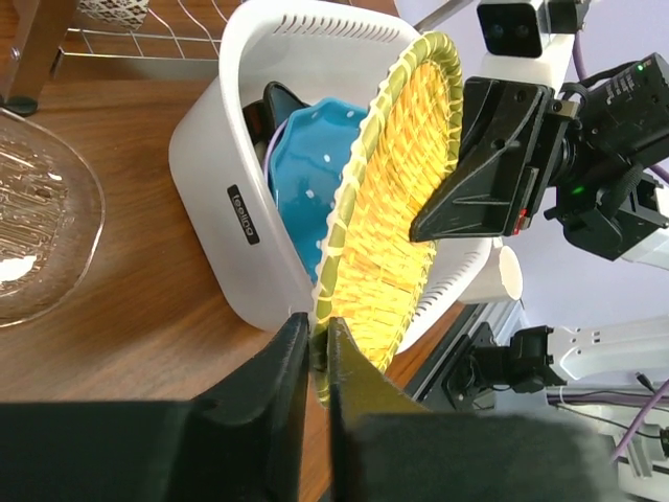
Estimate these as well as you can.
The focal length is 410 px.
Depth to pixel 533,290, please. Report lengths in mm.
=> In this image, the depth of pixel 533,290 is roughly 898 mm.
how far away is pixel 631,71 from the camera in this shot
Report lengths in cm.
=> In this image, the depth of pixel 631,71 is roughly 28.0 cm.
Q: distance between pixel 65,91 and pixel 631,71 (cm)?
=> Measured in 3D, the distance from pixel 65,91 to pixel 631,71 is 42.3 cm.
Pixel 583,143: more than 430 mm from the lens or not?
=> Nope.
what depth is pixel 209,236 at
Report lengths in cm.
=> The z-distance from the camera to pixel 209,236 is 35.3 cm.
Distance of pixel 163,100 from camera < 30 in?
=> Yep.
